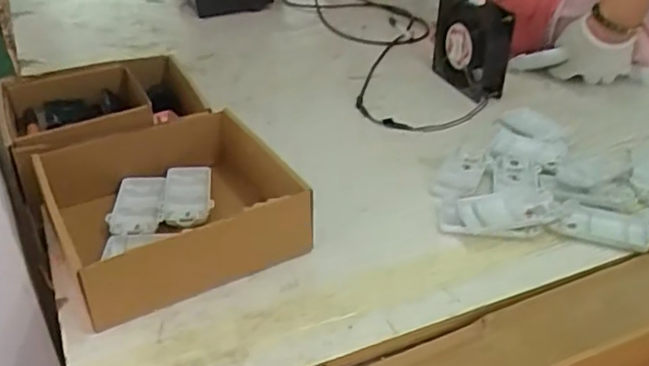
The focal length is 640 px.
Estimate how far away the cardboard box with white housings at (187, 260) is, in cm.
60.3
